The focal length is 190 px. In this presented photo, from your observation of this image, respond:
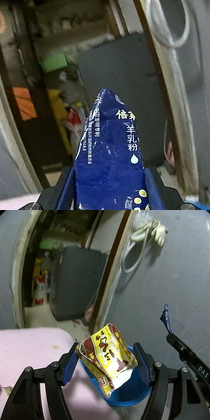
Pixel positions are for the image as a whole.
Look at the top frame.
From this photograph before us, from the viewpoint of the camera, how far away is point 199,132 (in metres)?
0.770

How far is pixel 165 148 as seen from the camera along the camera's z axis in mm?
1160

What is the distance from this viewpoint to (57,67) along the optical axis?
176.9cm

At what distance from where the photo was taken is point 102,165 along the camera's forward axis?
0.121m

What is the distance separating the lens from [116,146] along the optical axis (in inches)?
5.23

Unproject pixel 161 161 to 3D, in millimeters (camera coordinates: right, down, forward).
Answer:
(372, 369, 1191)

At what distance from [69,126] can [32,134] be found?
1.092 feet

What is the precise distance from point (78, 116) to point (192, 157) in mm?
1086

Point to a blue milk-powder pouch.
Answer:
(114, 188)

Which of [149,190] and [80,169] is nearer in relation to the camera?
[149,190]

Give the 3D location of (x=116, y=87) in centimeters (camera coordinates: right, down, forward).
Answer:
(6.6, -10.2, 109.8)

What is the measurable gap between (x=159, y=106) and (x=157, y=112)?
38 millimetres

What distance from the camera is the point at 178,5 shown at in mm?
681

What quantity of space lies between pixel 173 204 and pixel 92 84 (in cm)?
101.7

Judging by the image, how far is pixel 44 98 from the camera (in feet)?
5.018

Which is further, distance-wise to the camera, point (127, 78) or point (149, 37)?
point (127, 78)

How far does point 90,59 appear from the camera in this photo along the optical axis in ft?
3.480

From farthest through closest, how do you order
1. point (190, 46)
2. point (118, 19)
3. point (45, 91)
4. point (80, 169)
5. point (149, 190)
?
point (118, 19) → point (45, 91) → point (190, 46) → point (80, 169) → point (149, 190)
